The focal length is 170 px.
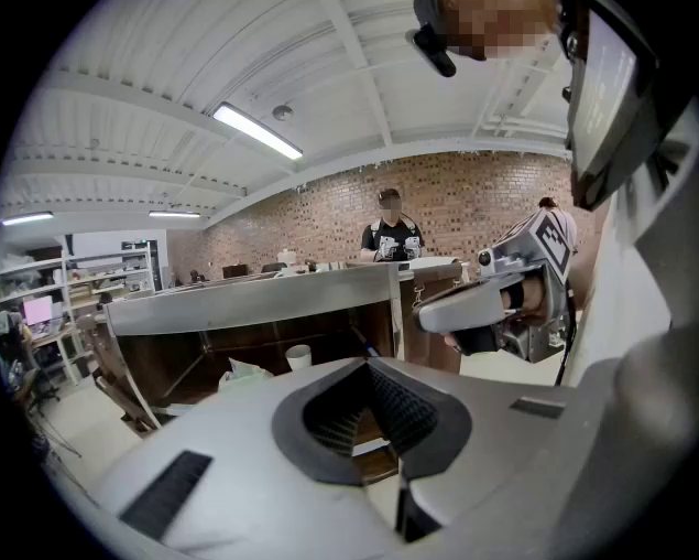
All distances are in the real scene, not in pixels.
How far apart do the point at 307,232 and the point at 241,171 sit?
4.988 ft

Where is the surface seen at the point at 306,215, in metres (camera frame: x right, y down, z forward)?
(-0.640, -0.954, 2.331)

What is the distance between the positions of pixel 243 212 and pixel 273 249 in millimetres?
1083

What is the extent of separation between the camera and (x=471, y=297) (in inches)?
5.63

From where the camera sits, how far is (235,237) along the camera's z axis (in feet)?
9.43

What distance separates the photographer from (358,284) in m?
0.31

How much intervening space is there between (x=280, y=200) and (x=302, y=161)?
27.59 inches

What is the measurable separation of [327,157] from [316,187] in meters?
0.49

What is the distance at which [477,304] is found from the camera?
0.14 m

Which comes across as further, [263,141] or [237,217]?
[237,217]

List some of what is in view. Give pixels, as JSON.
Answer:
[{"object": "person", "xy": [392, 236]}, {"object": "white paper cup", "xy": [298, 356]}, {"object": "crumpled white bag", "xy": [241, 375]}]

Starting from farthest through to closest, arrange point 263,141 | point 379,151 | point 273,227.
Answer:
point 273,227
point 379,151
point 263,141

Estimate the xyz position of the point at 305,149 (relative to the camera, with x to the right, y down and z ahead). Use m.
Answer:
(-0.626, -1.814, 1.919)

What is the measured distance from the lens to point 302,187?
2282mm

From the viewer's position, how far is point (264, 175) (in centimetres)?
239.8

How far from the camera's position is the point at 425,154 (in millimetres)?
1701

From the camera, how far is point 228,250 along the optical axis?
9.765ft
